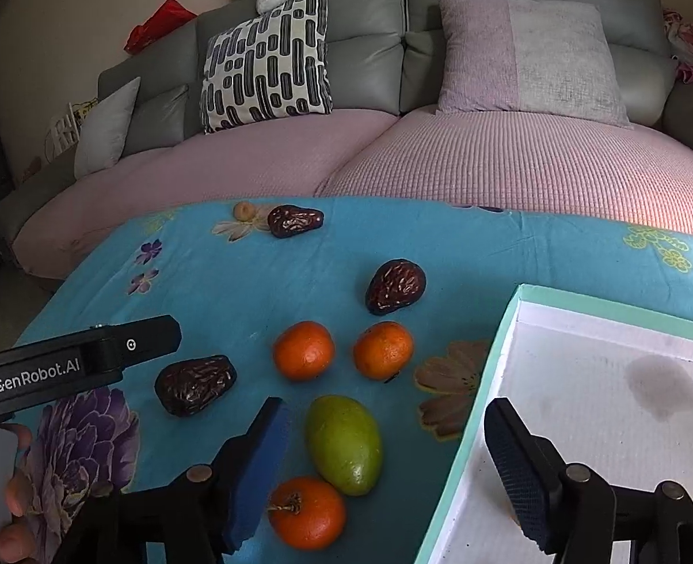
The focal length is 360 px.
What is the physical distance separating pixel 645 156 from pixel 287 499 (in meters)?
0.608

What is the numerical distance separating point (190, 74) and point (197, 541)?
146.3 centimetres

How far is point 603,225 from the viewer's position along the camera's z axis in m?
0.274

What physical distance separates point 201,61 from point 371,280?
1.324 metres

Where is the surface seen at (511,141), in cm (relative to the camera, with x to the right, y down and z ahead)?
(23.8, -21.5, 45.5)

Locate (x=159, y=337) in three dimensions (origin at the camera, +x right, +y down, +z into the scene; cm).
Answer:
(-9.0, 2.5, 15.2)

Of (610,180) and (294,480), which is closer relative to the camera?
(294,480)

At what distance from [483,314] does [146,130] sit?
1403 millimetres

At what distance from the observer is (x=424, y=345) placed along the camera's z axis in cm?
21.8

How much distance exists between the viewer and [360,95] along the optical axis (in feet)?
2.776

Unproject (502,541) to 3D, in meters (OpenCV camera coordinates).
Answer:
(0.067, 0.114, 0.114)

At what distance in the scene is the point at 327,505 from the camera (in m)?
0.129

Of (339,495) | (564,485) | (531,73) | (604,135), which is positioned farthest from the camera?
(531,73)

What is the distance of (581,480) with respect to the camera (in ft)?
0.191

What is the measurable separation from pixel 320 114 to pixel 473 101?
1.175ft

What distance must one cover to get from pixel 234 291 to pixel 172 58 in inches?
52.51

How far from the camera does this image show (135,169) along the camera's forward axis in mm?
862

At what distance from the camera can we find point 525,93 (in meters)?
0.547

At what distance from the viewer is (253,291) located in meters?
0.292

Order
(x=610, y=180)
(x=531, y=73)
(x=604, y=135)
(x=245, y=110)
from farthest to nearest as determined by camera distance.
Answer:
1. (x=245, y=110)
2. (x=531, y=73)
3. (x=604, y=135)
4. (x=610, y=180)

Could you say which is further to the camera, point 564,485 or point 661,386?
point 661,386

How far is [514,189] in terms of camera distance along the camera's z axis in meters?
0.366
